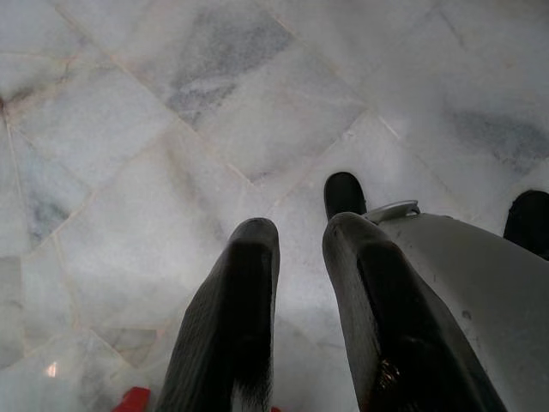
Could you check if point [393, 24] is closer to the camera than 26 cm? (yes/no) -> No.
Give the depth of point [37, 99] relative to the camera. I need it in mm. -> 708 mm.
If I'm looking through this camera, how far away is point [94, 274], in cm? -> 73.0 cm.
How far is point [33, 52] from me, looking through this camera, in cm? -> 69.9 cm.
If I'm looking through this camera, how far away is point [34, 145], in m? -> 0.718 m.
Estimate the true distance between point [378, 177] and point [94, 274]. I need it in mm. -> 611 mm.
